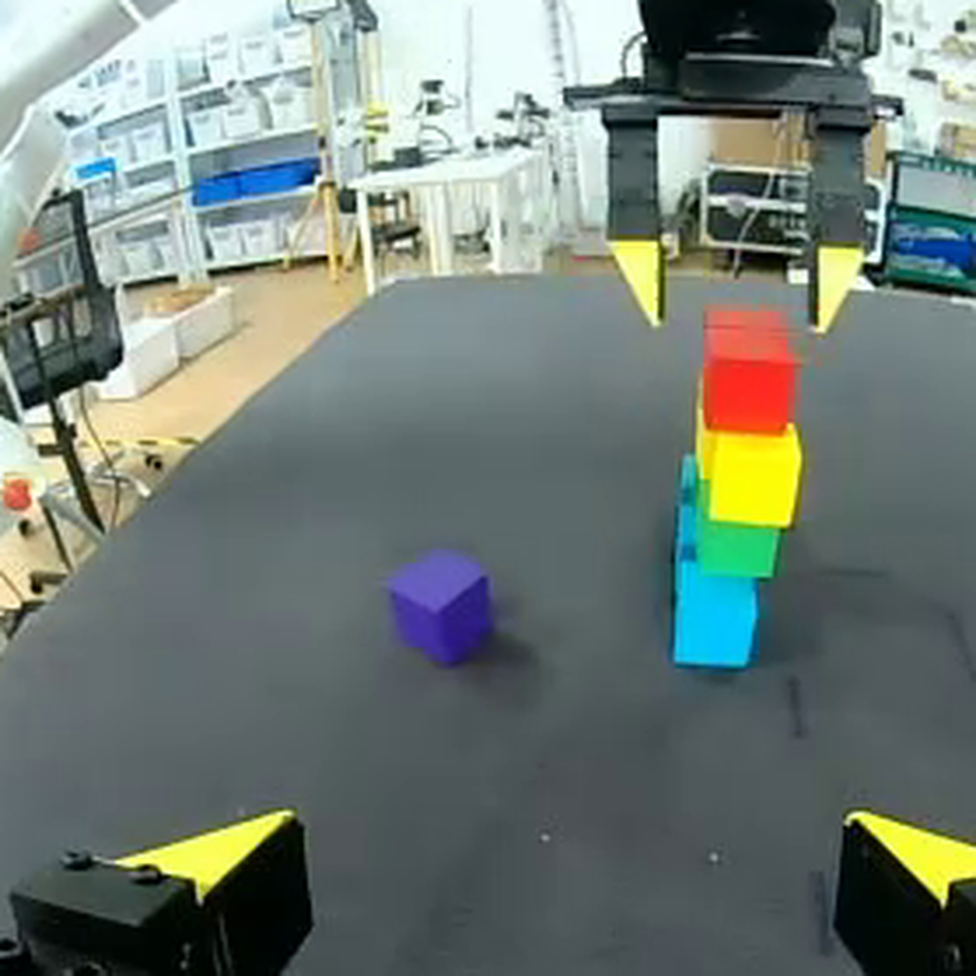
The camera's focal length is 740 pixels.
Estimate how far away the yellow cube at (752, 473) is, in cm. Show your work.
Real size ≈ 3.5 cm
Edges: (701, 467), (799, 479)
Size in the image = √((799 − 701)² + (479 − 467)²) = 99 px
Distance = focal length × real size ÷ size in the image = 740 × 3.5 ÷ 99 = 26.2 cm
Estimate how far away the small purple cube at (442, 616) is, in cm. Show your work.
Real size ≈ 4.4 cm
Edges: (435, 554), (448, 662)
Size in the image = √((448 − 435)² + (662 − 554)²) = 109 px
Distance = focal length × real size ÷ size in the image = 740 × 4.4 ÷ 109 = 29.9 cm
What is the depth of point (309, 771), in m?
0.249
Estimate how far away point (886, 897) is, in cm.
8.6
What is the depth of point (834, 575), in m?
0.342
